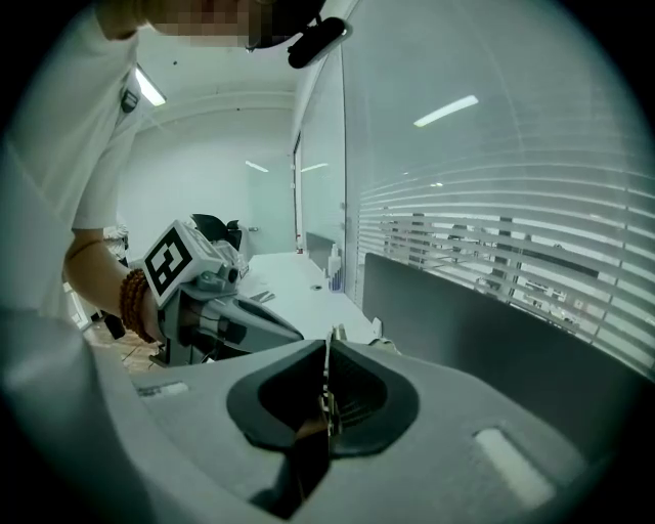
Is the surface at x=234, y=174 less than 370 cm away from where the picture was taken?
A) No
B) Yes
B
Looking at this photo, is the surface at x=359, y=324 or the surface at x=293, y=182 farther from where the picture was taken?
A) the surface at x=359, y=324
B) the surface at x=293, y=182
B
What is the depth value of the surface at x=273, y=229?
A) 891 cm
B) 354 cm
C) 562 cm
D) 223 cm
D
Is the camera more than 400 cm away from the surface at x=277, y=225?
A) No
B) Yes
A
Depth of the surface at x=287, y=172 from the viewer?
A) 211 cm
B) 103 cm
A
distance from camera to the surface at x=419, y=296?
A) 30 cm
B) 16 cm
A
